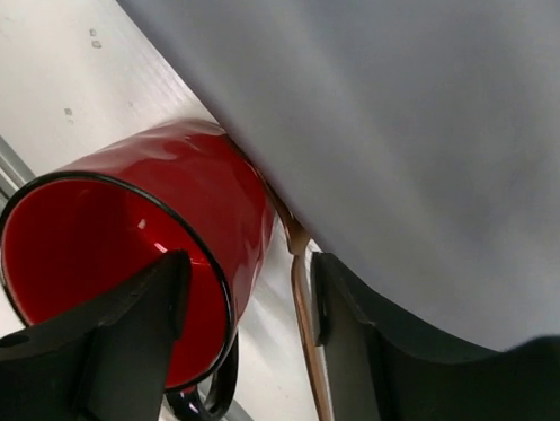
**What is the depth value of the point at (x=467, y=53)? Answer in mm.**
Approximately 168 millimetres.

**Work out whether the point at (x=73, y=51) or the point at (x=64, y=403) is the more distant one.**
The point at (x=73, y=51).

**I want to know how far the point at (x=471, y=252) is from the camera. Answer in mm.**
Approximately 201 millimetres.

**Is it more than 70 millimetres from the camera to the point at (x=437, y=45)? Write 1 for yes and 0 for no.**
1

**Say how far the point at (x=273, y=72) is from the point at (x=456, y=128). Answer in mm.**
Approximately 78 millimetres.

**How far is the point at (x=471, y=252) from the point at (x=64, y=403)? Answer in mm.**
Approximately 182 millimetres.

